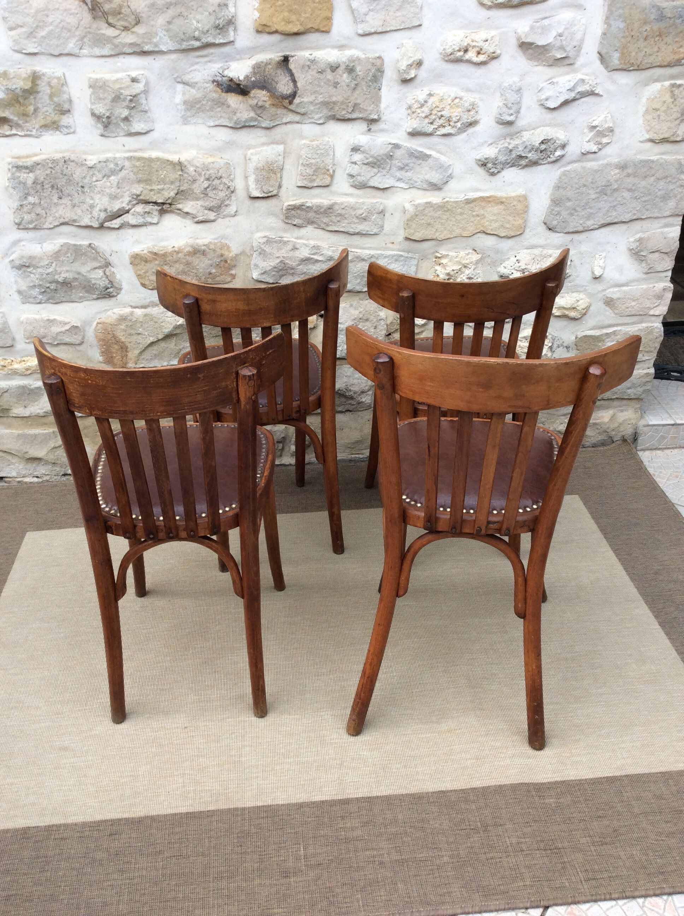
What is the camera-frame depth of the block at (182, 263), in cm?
239.5
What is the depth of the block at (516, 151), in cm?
247.3
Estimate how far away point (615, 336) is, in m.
2.605
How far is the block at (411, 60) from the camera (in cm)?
218.8
